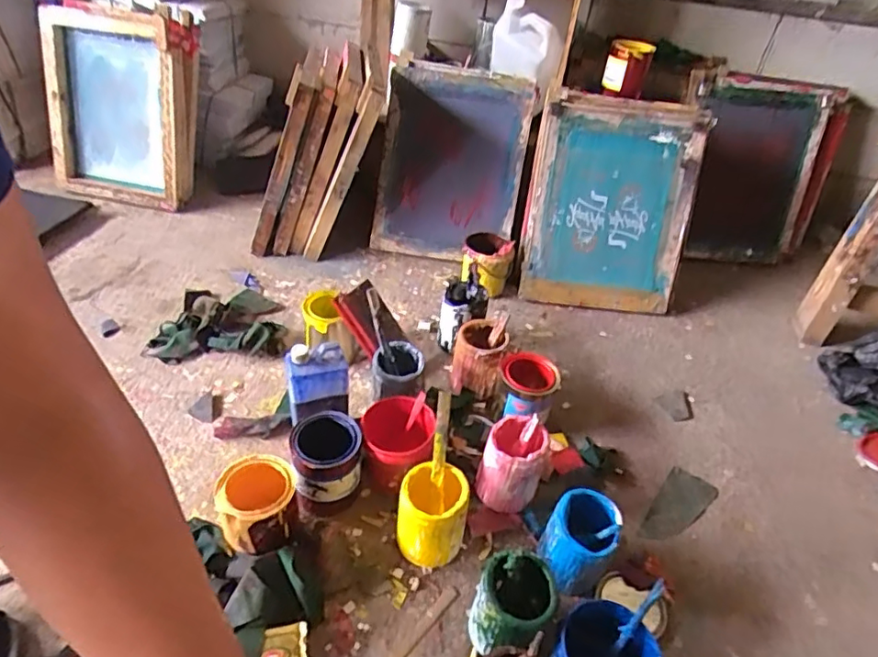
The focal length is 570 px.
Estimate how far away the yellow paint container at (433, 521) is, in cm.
88.3
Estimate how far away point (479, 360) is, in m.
1.120
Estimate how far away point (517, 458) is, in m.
0.922
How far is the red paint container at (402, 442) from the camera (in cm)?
97.7
